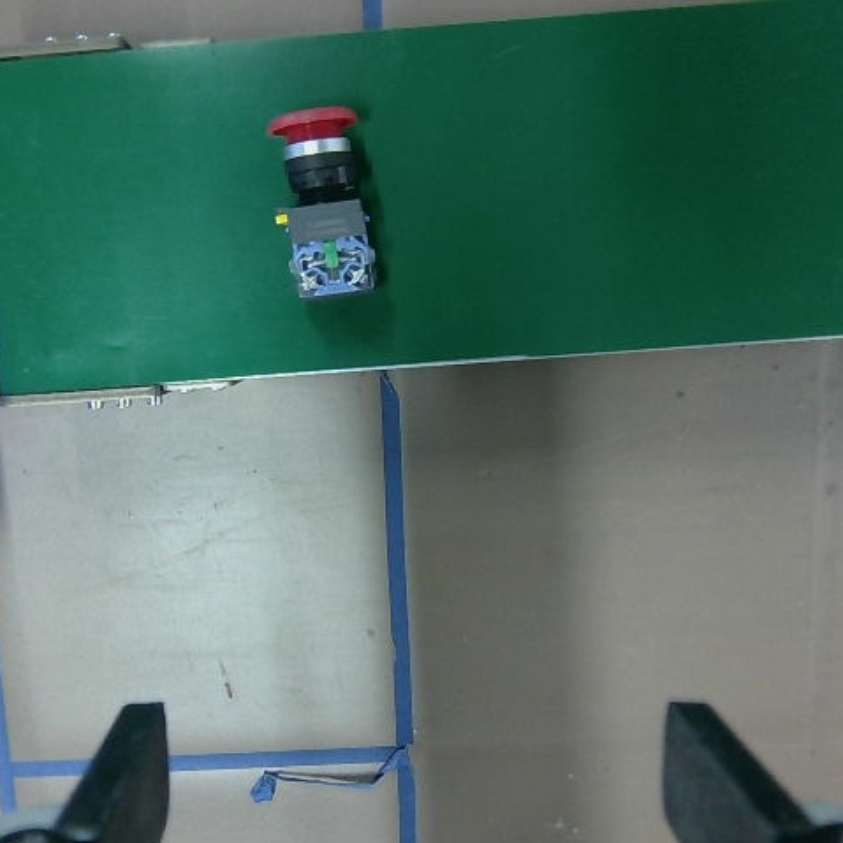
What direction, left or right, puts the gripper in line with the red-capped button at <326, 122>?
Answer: left
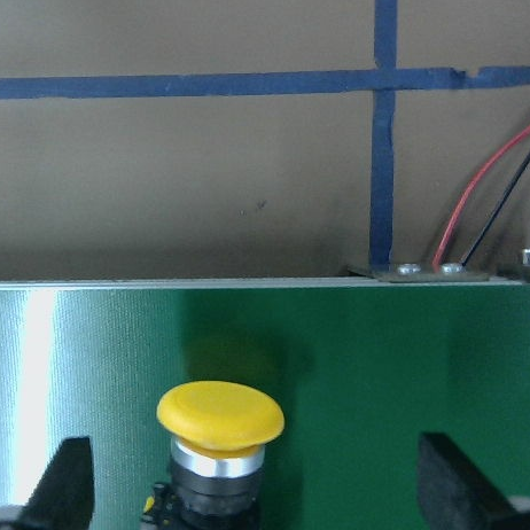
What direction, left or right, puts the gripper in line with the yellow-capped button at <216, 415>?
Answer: left
